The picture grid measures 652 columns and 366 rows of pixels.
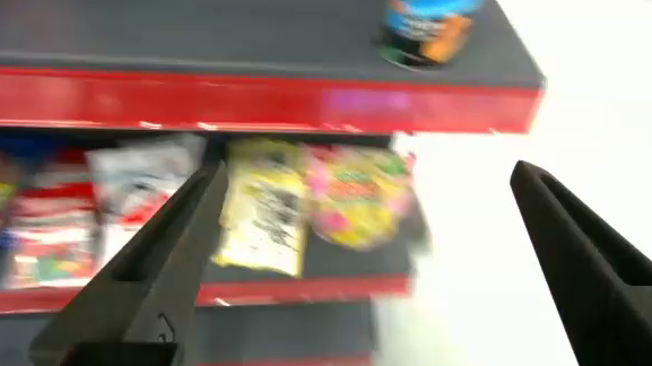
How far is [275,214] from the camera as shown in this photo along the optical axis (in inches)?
26.37

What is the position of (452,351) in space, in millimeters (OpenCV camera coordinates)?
(388, 517, 1113)

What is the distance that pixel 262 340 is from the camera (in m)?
0.957

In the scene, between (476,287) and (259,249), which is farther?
(476,287)

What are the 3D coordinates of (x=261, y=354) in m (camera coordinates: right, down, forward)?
(-0.160, 0.434, 0.941)

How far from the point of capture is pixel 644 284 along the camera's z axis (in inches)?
3.03

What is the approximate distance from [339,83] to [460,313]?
3.629 feet

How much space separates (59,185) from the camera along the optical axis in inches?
25.55

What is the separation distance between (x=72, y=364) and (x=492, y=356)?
128.3cm

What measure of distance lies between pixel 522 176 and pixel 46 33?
0.328 metres

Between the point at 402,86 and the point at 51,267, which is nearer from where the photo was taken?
the point at 402,86

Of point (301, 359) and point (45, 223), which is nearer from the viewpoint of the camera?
point (45, 223)

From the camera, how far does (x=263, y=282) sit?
620mm

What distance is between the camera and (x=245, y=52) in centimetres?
28.3

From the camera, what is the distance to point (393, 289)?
25.94 inches

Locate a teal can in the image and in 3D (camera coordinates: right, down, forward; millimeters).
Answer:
(431, 22), at (74, -112, 259)

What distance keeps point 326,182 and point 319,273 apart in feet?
0.551

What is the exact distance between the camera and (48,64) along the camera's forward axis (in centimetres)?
25.6
